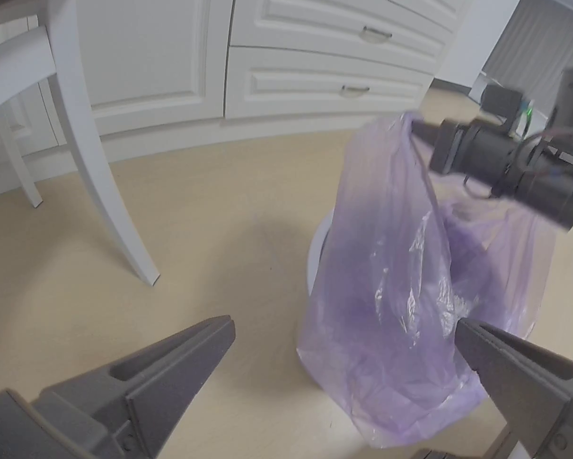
the surface at column 427, row 20 ↔ the surface at column 488, row 5 distance: 151.5 centimeters
the surface at column 277, row 49 → the surface at column 186, row 48 length: 20.3 centimeters
the surface at column 488, row 5 z distance from camera: 95.6 centimeters
depth reading for the surface at column 211, row 286: 42.5 centimeters
range to the surface at column 427, row 20: 50.7 centimeters
